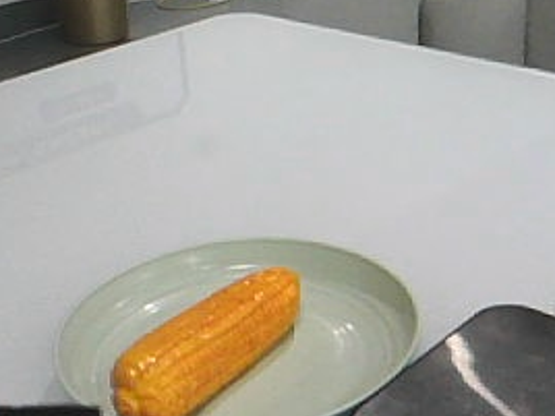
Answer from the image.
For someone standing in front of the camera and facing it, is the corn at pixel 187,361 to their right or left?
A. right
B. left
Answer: A
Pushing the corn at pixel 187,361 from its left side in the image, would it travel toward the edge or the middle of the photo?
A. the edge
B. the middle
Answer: B
